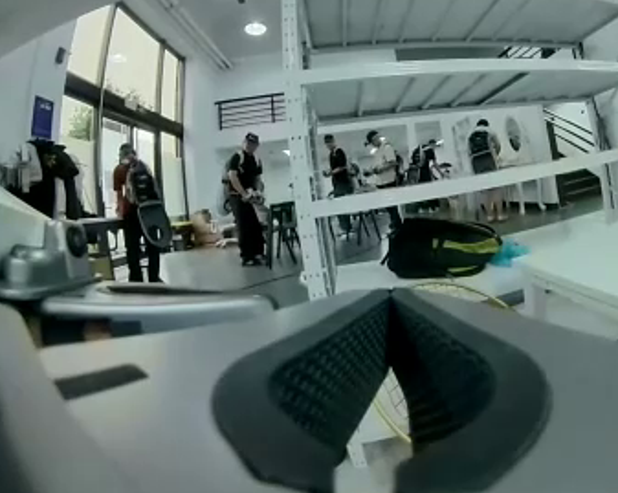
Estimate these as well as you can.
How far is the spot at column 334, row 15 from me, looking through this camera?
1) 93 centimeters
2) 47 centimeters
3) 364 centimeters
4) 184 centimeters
1
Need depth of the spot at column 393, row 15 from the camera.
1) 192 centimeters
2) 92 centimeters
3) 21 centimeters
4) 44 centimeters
2
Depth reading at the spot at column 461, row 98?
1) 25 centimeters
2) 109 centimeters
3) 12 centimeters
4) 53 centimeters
2
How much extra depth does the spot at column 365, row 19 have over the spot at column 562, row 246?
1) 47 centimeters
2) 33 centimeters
2
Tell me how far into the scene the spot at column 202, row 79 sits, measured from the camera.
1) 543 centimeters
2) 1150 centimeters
1
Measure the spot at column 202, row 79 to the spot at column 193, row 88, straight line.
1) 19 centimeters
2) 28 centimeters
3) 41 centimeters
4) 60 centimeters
2
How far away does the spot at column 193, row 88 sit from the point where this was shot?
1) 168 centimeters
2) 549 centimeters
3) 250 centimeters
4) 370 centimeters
2
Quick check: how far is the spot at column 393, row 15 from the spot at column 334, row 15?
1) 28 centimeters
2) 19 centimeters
1
